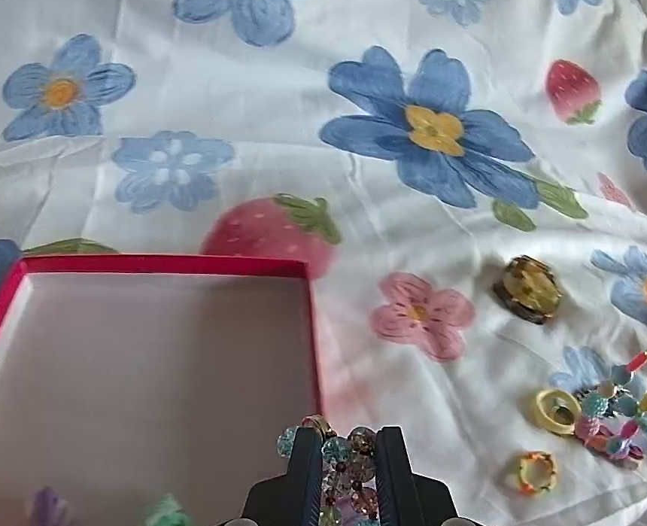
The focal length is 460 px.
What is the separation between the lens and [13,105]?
398mm

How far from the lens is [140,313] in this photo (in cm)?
29.7

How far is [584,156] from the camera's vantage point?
63.5cm

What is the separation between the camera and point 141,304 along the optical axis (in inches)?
11.93

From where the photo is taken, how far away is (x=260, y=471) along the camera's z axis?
229 millimetres

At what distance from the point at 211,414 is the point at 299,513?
7.24 inches

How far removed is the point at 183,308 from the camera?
0.31 metres

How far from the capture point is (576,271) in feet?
1.38

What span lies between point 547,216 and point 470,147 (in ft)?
0.43

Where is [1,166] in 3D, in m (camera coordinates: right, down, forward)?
(-0.299, -0.100, 0.360)

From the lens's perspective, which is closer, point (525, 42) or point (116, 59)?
point (116, 59)

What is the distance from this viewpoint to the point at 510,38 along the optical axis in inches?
22.48

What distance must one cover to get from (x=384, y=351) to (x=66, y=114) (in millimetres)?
384

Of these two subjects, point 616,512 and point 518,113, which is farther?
point 518,113

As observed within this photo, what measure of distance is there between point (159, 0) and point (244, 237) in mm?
281

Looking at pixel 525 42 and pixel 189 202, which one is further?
pixel 525 42

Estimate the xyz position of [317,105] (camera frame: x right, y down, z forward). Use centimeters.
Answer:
(-0.8, -17.8, 51.4)
